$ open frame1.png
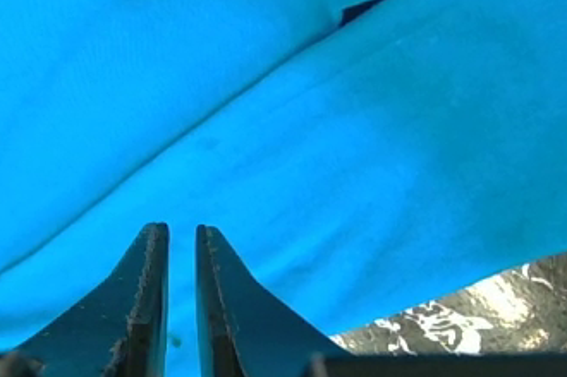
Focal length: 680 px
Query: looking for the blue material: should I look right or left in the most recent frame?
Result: Left.
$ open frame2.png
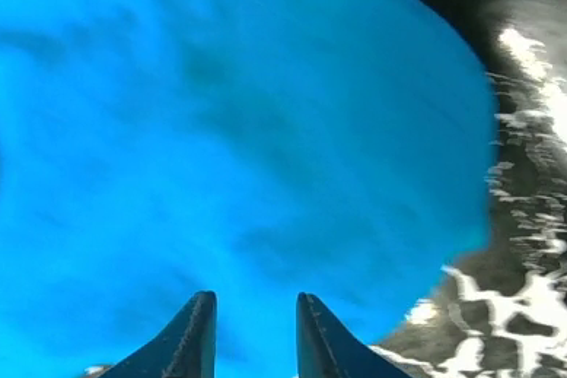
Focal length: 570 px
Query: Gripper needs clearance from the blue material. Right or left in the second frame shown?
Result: Right.
